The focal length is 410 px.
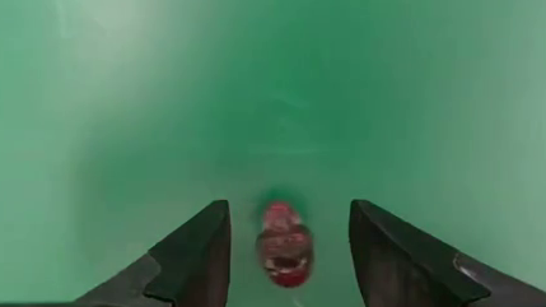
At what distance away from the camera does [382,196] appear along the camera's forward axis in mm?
124

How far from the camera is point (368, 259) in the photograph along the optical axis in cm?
9.3

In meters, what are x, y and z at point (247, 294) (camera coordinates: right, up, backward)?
(-0.008, -0.042, -0.123)

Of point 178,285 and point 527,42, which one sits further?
point 527,42

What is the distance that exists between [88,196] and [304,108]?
63 mm

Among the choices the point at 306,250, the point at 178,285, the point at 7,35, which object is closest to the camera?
the point at 178,285

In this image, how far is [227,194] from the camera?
0.115 metres

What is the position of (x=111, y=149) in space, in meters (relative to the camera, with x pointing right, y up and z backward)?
(-0.043, 0.001, -0.106)

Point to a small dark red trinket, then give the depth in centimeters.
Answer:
[285, 243], 11.4 centimeters

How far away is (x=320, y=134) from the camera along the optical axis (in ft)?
0.383

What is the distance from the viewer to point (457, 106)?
0.401 ft

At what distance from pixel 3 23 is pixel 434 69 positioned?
11.3 centimetres

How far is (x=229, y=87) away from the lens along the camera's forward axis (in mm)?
109

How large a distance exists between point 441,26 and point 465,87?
19mm

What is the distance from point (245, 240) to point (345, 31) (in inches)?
2.55

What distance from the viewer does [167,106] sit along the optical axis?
106 mm

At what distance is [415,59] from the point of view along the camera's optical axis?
0.116m

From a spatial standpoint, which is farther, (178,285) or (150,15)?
(150,15)
